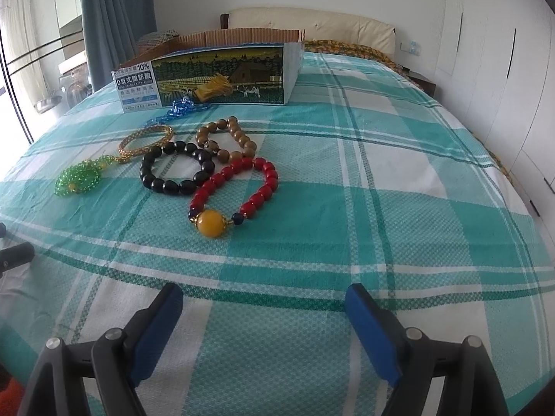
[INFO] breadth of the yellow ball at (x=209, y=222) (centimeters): 1.8
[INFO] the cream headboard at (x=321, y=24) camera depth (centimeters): 160.1
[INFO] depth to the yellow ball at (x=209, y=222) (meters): 0.138
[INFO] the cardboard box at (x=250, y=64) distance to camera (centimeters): 24.4
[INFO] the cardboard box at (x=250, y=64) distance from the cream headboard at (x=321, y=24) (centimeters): 218.8
